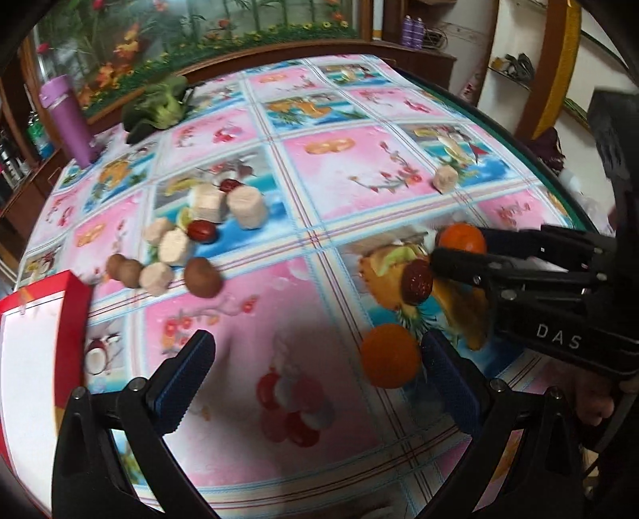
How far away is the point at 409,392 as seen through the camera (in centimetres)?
11.2

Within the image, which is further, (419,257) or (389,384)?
(419,257)

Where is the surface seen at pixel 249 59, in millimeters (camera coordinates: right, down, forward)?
(-322, -967, 833)

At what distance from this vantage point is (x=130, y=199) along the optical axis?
0.211 meters

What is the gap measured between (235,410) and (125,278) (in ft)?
0.394

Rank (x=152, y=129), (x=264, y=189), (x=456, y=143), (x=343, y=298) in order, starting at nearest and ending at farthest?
(x=343, y=298), (x=264, y=189), (x=456, y=143), (x=152, y=129)

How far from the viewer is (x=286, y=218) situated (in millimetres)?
182

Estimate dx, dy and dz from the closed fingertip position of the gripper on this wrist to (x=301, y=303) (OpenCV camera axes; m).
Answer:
(-0.009, -0.011, 0.015)

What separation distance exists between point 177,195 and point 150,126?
0.228 m

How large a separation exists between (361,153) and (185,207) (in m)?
0.176

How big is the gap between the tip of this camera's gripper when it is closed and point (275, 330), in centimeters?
2.5

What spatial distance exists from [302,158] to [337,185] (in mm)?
53

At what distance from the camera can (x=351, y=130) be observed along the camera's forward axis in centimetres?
25.3

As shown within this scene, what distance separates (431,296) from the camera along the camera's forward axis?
0.472 feet

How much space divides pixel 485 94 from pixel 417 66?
424 mm

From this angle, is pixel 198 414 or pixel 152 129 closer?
pixel 198 414

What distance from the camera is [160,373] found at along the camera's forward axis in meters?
0.069

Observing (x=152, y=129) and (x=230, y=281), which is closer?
(x=230, y=281)

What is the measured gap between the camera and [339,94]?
327 millimetres

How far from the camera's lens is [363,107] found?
0.296 metres

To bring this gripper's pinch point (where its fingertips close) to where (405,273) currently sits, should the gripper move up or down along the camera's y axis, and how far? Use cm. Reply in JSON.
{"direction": "up", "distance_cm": 2.8}

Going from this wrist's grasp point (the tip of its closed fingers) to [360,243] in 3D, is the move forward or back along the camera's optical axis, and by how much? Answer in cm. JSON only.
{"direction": "forward", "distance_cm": 3.7}

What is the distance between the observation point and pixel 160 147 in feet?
0.878

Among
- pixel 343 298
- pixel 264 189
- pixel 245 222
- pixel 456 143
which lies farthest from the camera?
pixel 456 143

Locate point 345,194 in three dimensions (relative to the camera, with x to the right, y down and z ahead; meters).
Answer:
(0.023, -0.056, 0.194)

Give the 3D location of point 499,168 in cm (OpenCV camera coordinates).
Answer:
(22.6, -11.7, 22.4)

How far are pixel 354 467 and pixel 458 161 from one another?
0.293 metres
